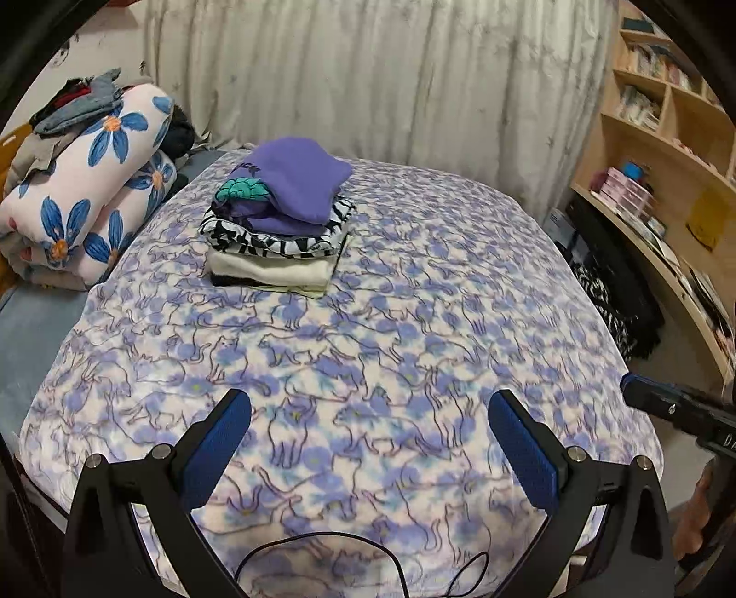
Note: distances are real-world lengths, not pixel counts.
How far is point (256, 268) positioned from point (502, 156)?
141.4 cm

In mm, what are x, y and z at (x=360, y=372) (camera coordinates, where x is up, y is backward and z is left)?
(-104, -489, 11)

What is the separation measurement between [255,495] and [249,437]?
0.296 ft

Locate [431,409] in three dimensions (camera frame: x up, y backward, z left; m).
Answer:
(-0.166, -0.459, -0.111)

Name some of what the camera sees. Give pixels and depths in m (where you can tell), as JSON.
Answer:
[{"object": "black cable", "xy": [328, 533]}, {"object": "bed", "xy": [414, 322], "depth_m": 0.597}, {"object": "rolled flower-print quilt", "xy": [88, 193]}, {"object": "curtain", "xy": [368, 69], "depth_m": 0.976}, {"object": "black-and-white cloth", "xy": [607, 304], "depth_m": 0.906}]

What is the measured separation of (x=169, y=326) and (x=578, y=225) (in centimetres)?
162.0

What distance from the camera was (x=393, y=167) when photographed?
124.3 cm

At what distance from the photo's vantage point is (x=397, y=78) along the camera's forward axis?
100.5 cm

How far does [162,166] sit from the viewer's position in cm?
69.7

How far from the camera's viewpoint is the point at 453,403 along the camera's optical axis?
1.550ft

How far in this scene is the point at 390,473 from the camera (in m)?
0.365

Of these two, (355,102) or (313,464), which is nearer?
(313,464)

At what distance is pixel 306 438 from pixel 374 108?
1413 mm

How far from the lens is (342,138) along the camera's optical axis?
4.134 ft

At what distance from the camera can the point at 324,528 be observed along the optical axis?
0.288 m

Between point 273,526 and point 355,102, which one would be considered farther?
point 355,102

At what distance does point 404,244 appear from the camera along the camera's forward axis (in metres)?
0.785

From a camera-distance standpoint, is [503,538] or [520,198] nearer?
[503,538]
